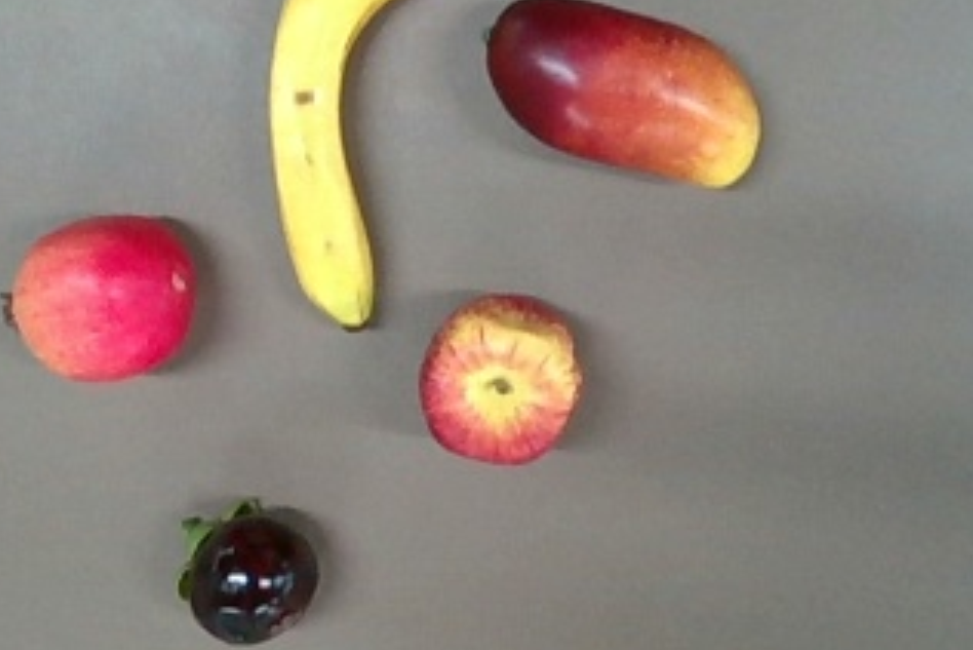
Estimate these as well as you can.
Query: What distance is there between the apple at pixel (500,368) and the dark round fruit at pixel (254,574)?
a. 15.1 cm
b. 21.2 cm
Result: a. 15.1 cm
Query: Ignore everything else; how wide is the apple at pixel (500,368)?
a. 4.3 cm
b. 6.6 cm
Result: b. 6.6 cm
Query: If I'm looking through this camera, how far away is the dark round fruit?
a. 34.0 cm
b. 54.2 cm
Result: b. 54.2 cm
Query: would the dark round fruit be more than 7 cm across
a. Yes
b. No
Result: b. No
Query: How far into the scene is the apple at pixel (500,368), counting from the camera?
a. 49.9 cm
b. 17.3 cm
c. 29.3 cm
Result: a. 49.9 cm
